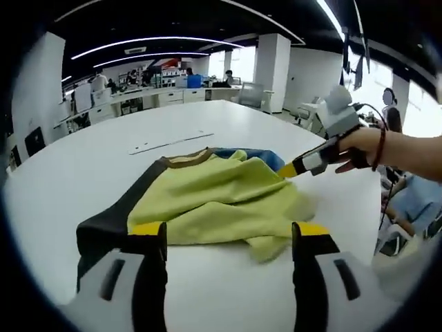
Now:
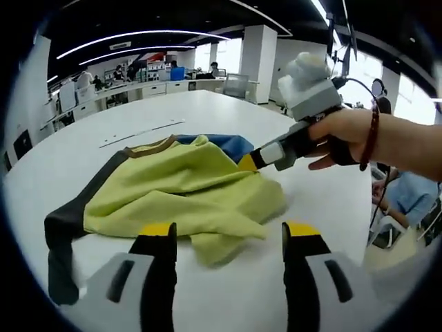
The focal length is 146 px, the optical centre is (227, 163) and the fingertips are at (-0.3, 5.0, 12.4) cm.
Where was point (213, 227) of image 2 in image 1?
[268, 231]
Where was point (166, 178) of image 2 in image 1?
[213, 188]
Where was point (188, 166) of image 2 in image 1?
[234, 178]
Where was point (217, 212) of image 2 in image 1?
[269, 219]
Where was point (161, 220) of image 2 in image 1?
[219, 227]
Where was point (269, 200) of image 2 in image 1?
[301, 208]
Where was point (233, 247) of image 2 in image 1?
[278, 247]
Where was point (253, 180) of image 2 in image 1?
[290, 190]
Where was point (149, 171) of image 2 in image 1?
[198, 183]
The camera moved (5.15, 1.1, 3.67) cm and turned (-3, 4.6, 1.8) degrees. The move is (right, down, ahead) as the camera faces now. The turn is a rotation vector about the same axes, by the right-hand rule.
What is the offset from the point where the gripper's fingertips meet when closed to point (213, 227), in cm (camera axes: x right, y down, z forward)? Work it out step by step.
Match in image 1: (268, 231)
Lens distortion: too large to triangulate
Depth by eye ≈ 13.4 cm
Right of the camera ≈ -1.4 cm
Down from the camera ≈ 6.4 cm
Offset = (right, down, depth) - fingertips = (-1.4, 6.4, 13.4) - (-0.3, 5.0, 12.4) = (-1.1, 1.4, 1.0) cm
Between the fingers? maybe
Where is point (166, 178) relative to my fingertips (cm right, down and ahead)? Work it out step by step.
Match in image 1: (213, 188)
Lens distortion: too large to triangulate
Depth by eye ≈ 19.5 cm
Right of the camera ≈ -8.8 cm
Down from the camera ≈ 2.1 cm
Offset = (right, down, depth) - fingertips = (-8.8, 2.1, 19.5) - (-0.3, 5.0, 12.4) = (-8.5, -2.9, 7.1) cm
Between the fingers? no
